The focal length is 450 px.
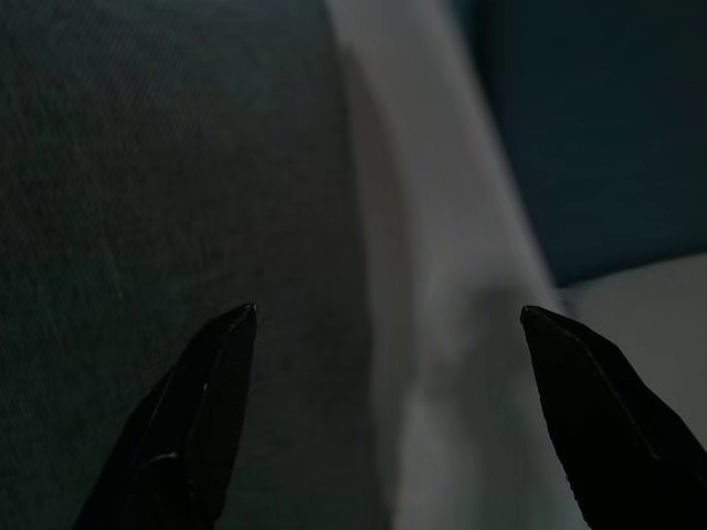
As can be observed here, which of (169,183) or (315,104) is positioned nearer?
(169,183)

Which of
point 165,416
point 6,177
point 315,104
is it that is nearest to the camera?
point 165,416

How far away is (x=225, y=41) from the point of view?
6.71 inches

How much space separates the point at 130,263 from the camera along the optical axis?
12.7cm

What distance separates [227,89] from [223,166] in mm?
31

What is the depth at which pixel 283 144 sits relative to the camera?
186 millimetres

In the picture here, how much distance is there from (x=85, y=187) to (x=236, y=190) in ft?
0.17

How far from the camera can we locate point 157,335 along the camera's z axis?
13.2 cm

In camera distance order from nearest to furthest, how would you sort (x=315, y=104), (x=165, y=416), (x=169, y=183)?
1. (x=165, y=416)
2. (x=169, y=183)
3. (x=315, y=104)

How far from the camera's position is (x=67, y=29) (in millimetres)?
120

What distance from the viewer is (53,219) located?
0.11 m

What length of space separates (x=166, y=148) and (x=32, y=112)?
36mm

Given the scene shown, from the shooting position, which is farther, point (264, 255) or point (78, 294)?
point (264, 255)

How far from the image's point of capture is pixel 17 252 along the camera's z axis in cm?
10.6

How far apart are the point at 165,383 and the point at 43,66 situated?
0.09 metres

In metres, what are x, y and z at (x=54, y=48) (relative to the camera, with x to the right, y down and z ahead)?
(-0.080, -0.056, 0.118)

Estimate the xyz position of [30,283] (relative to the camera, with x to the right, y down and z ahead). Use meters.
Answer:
(-0.078, 0.006, 0.107)

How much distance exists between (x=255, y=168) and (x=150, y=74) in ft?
0.15

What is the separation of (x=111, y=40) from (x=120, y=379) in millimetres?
97

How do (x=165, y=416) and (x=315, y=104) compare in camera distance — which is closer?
(x=165, y=416)

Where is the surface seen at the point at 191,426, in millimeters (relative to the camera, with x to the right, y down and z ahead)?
(-26, 26, 70)

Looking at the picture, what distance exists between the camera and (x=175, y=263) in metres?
0.14

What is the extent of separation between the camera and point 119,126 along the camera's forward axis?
0.13 meters
